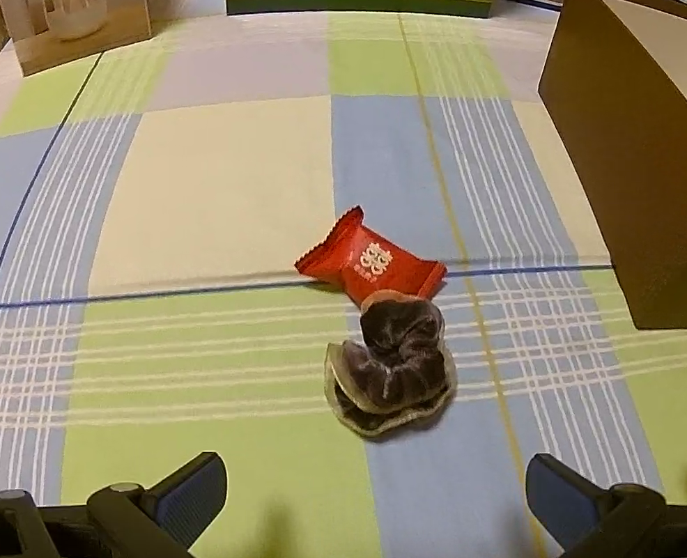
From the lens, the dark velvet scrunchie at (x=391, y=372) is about 21.3 centimetres away.
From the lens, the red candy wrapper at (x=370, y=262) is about 26.2 centimetres away.
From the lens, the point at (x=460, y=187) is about 32.9 centimetres away.
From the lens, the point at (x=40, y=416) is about 22.6 centimetres away.
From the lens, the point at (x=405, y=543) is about 19.9 centimetres away.
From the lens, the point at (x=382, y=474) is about 21.8 centimetres away.
